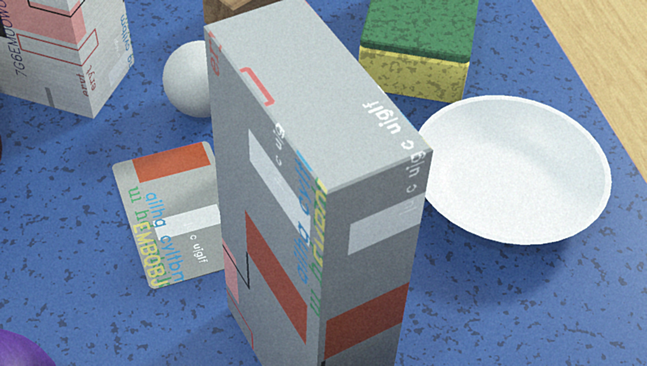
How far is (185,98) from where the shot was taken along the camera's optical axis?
1.612ft

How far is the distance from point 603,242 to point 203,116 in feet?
0.733

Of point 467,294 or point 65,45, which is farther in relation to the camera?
point 65,45

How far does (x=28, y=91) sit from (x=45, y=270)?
0.120 meters

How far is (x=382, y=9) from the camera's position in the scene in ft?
1.724

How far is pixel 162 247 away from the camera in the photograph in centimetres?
45.7

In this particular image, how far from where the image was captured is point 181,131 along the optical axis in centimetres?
51.0

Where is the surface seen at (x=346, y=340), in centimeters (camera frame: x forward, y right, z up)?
(33.1, 0.8, -5.7)

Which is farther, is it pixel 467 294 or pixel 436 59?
pixel 436 59

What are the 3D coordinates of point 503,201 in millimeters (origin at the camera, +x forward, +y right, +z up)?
(479, 94, -10)

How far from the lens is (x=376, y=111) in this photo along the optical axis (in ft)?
0.919

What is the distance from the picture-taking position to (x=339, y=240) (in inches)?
11.03

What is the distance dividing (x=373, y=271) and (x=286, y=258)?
0.032m

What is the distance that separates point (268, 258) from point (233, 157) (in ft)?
0.131

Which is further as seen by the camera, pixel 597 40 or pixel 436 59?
pixel 597 40

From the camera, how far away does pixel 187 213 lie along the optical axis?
0.471m

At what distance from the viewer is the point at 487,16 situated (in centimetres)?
58.5
